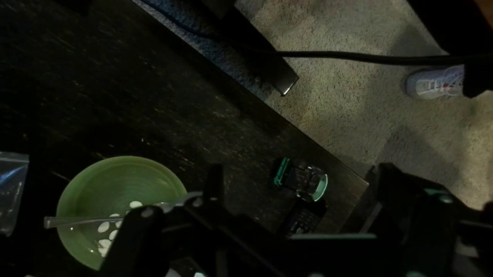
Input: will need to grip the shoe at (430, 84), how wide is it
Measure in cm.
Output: 9.7
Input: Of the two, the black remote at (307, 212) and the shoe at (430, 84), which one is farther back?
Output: shoe
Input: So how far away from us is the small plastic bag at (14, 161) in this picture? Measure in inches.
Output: 15.2
